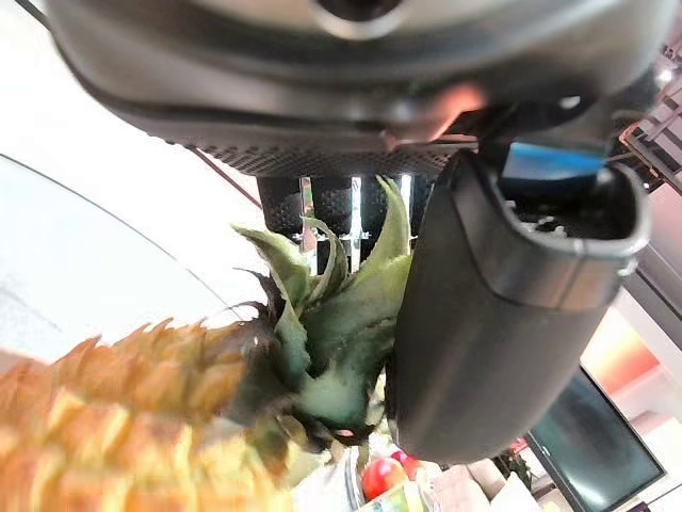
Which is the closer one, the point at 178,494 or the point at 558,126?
the point at 558,126

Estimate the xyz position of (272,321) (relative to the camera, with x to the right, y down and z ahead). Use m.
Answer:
(-0.027, 0.017, 0.105)

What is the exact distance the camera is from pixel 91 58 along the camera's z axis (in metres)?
0.04

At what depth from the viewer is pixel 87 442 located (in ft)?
0.27

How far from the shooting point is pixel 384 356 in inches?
3.63

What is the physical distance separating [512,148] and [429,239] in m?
0.02

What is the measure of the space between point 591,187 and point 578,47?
0.02 m

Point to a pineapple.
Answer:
(161, 406)

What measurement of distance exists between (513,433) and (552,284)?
4.6cm

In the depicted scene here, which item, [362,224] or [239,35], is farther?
[362,224]

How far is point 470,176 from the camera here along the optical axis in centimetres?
5.2

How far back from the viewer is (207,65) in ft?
0.15

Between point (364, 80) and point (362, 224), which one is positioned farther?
point (362, 224)

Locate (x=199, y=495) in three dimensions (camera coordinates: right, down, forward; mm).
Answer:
(-40, 57, 82)

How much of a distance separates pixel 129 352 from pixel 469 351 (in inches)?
3.90

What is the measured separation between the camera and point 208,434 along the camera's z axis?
0.287 ft

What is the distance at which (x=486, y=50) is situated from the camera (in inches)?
1.66

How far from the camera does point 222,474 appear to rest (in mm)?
85
